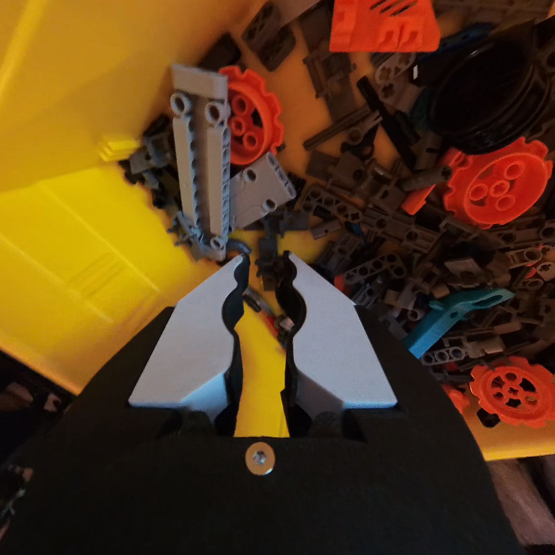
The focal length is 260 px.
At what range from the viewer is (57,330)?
8.9 centimetres

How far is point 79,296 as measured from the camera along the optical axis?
0.098m

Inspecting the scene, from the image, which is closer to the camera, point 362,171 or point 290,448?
point 290,448

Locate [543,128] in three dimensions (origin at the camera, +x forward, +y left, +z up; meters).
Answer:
(0.108, -0.106, 0.060)

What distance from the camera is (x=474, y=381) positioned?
0.167 metres

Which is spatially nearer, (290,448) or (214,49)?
(290,448)

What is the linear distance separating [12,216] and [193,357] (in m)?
0.088

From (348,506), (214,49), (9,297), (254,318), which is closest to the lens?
(348,506)

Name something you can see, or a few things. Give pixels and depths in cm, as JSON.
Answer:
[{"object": "yellow bin", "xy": [61, 89], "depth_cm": 7.2}]

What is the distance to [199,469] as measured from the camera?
0.048 m

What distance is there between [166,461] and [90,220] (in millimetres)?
109

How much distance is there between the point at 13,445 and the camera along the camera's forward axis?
41.26 inches

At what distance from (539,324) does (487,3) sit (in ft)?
0.478

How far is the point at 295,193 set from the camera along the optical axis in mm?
124

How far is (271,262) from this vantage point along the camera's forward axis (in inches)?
6.12

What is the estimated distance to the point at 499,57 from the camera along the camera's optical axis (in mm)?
88

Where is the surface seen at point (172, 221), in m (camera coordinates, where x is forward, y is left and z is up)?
(0.139, 0.058, 0.031)

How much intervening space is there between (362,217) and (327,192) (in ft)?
0.074
